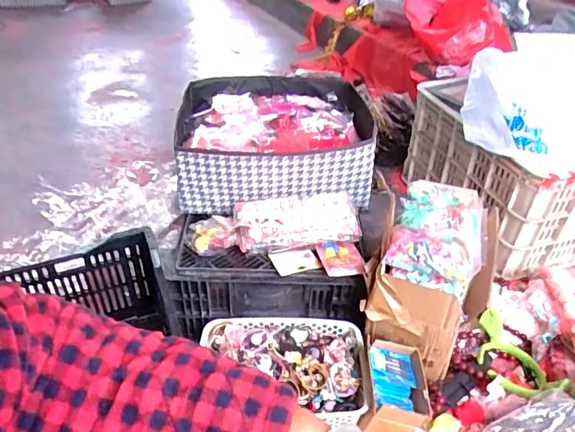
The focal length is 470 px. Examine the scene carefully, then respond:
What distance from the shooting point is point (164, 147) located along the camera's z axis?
1559 mm

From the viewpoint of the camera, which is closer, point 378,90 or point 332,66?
point 378,90

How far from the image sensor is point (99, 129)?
177.9 cm

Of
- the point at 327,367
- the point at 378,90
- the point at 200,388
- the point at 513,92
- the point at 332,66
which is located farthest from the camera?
the point at 332,66

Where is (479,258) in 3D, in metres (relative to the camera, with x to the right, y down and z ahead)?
(0.325, 0.072, 0.797)

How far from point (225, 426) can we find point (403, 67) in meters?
1.814

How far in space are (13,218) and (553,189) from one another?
1.455 m

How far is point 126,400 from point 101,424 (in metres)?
0.018

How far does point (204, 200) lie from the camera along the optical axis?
0.986 metres

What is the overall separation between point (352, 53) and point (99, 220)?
1.438m

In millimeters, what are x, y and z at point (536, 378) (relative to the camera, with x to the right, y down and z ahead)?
(480, 314, 914)

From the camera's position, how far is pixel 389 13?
2012 millimetres

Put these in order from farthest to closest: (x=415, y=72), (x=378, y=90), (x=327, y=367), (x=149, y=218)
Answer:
(x=378, y=90) > (x=415, y=72) > (x=149, y=218) > (x=327, y=367)

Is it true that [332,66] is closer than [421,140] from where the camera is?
No

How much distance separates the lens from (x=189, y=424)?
0.879 feet

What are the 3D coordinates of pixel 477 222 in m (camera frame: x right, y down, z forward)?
(0.335, 0.010, 0.832)

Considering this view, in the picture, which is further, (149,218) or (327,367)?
(149,218)

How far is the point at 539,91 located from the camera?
38.65 inches

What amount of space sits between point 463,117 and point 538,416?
1.977 feet

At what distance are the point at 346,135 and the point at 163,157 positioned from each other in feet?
2.646

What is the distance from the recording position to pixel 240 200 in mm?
974

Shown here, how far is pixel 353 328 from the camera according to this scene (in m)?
0.898

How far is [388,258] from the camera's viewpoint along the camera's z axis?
774 mm
